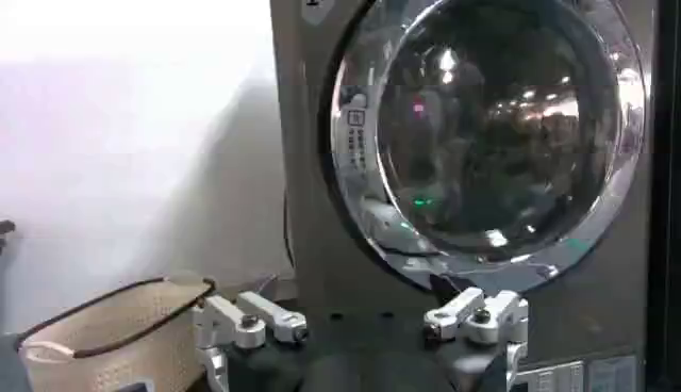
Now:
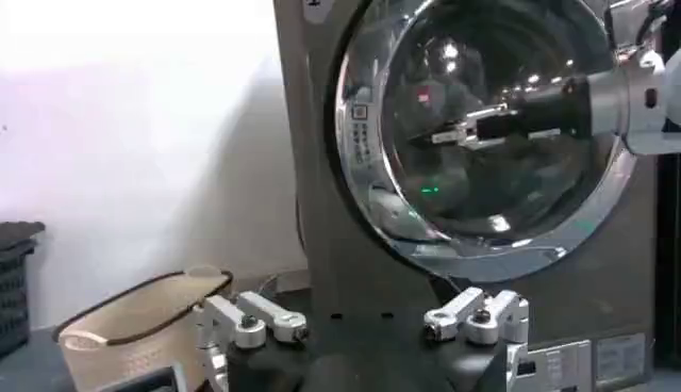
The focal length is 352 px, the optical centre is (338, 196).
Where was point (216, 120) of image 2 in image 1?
[204, 123]
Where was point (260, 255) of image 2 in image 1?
[243, 262]
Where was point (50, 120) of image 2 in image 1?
[27, 115]
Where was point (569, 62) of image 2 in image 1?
[565, 79]
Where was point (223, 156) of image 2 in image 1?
[210, 159]
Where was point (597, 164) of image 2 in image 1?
[591, 182]
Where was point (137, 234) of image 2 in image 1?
[115, 238]
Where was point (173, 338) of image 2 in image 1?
[148, 350]
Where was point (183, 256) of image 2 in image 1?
[164, 262]
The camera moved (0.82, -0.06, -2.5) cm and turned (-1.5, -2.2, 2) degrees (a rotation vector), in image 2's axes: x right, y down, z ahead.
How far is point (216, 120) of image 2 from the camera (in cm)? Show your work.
Match in image 1: (204, 123)
Lens distortion: small
With the camera's turn undone = (204, 123) rotated by (1.5, 2.2, -2) degrees = (216, 119)
Shift in y = 119 - 120 = -1 px, too small to triangulate
Estimated depth ≈ 139.9 cm
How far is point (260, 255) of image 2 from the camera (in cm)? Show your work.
Match in image 1: (243, 262)
Lens distortion: small
With the camera's turn undone = (243, 262) rotated by (1.5, 2.2, -2) degrees = (260, 255)
Shift in x = 260 - 260 = 0 px, too small to triangulate
Estimated depth ≈ 151.4 cm
